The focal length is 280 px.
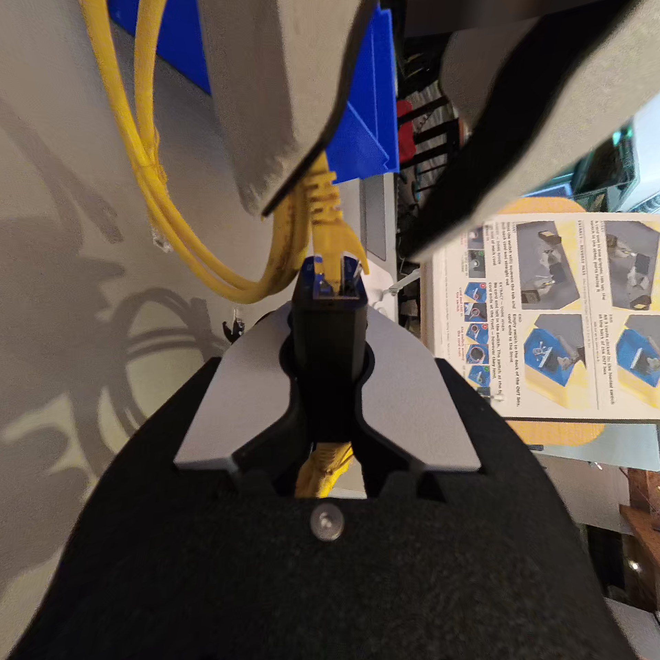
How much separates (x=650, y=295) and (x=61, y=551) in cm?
64.8

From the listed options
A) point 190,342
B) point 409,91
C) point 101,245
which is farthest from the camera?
point 409,91

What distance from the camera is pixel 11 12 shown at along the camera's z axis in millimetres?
147

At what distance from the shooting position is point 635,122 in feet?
12.273

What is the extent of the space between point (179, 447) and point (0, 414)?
146 millimetres

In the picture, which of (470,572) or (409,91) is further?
(409,91)

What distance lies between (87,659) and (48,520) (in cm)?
17.4

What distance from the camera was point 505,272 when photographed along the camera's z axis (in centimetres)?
38.4

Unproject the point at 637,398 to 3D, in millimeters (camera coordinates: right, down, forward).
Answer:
(404, 90, 363)

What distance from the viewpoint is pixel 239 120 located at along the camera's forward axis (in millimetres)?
42

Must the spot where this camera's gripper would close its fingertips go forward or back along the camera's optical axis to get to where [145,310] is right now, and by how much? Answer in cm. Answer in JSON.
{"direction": "forward", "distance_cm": 5.0}

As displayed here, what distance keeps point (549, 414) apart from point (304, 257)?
0.426 m

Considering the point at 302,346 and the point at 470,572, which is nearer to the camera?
the point at 470,572

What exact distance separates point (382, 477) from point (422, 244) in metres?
0.061

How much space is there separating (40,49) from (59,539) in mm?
272

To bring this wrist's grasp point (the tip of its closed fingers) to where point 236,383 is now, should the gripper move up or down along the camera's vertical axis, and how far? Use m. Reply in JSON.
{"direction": "down", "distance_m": 0.026}

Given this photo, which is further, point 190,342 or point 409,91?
point 409,91

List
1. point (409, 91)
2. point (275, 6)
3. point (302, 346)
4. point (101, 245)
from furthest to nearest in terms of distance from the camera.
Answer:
point (409, 91) → point (101, 245) → point (302, 346) → point (275, 6)

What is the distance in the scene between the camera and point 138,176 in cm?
11.7

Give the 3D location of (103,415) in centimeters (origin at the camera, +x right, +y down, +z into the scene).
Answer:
(-13.9, 5.3, 17.0)

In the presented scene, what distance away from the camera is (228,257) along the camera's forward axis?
25.3cm

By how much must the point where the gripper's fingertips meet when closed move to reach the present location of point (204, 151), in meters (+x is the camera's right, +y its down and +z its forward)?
(-0.108, -0.144, 0.096)

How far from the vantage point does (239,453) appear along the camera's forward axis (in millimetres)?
64

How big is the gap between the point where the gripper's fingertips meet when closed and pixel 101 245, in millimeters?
153

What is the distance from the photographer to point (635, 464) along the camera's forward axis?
425.8cm

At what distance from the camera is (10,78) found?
0.145 metres

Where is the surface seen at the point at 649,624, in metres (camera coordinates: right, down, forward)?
(5.213, 4.809, 4.523)
